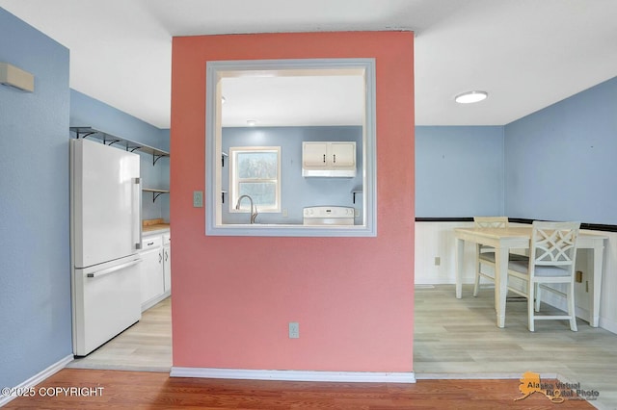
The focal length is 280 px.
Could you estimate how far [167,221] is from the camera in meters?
4.47

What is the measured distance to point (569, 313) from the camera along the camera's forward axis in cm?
264

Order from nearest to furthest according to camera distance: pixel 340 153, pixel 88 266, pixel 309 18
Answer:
pixel 309 18 → pixel 88 266 → pixel 340 153

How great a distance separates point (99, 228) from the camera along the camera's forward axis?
2.31 m

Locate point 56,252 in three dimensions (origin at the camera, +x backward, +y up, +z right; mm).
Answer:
(-2084, -357, -1887)

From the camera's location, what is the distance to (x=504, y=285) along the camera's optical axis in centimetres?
272

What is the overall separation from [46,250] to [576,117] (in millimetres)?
5047

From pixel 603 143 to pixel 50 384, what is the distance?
5.07 metres

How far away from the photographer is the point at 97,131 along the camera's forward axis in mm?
2693

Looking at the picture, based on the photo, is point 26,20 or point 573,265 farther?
point 573,265

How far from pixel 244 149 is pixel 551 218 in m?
4.24

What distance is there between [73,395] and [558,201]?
4.83 meters

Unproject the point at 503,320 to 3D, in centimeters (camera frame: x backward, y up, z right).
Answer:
(-270, -113, 189)

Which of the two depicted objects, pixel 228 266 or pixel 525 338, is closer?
pixel 228 266

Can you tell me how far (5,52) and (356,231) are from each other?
254cm

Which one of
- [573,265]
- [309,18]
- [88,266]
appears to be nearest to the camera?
[309,18]

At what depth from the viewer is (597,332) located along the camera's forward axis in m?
2.60

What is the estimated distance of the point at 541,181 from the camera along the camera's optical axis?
11.5 ft

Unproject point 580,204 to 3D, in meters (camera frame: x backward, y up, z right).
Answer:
(-2.96, 0.01, 2.90)

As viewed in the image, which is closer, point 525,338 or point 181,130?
point 181,130

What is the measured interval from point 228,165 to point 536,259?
13.4ft

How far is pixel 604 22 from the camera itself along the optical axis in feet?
6.03

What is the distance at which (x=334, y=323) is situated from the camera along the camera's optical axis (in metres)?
1.93
